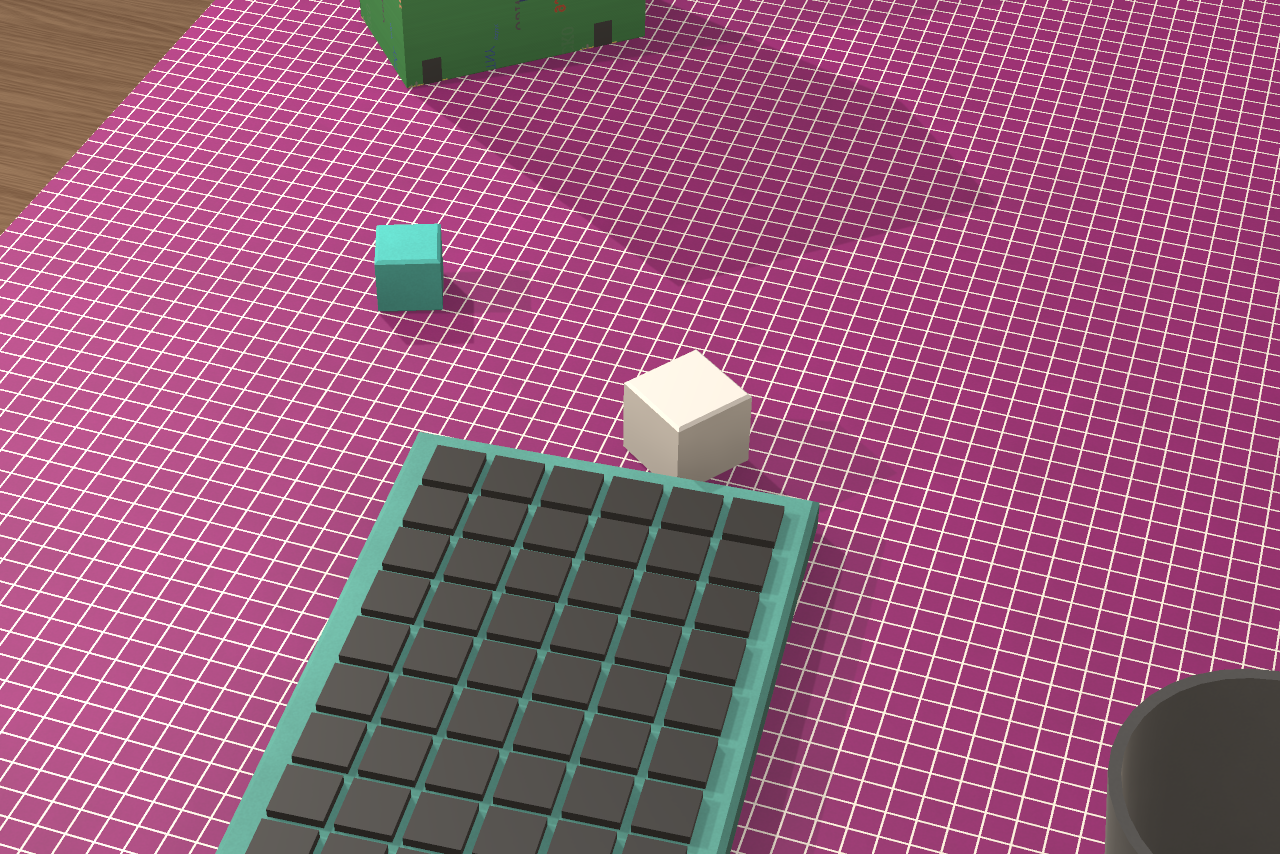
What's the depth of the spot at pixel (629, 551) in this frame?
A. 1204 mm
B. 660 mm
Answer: B.
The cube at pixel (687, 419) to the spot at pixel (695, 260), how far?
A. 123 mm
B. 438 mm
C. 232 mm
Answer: A.
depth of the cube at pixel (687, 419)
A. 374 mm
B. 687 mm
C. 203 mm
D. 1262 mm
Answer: B.
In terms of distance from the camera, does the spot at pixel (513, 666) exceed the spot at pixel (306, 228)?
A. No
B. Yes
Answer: A.
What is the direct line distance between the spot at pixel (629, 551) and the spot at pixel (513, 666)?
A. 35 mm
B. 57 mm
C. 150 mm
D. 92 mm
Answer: B.
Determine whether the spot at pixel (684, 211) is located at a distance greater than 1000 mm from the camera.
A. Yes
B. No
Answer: B.
